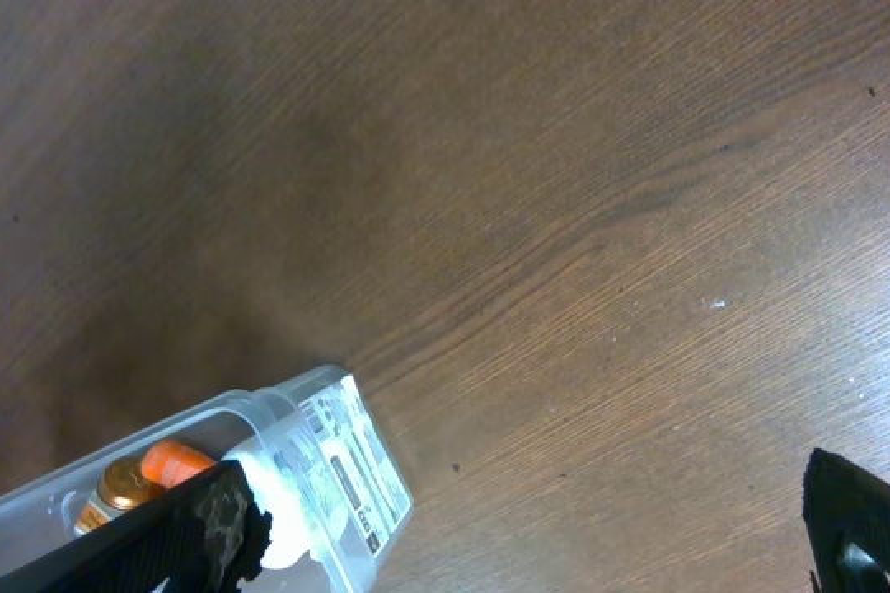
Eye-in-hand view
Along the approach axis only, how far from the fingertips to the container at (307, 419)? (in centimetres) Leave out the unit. 15.2
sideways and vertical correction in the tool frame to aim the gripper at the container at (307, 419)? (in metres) left by 0.104, down by 0.103
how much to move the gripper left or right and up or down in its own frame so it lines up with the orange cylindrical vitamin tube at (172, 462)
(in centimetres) left by 22.0, down by 17.2
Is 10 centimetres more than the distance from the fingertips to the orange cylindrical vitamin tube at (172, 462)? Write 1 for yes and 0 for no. 0
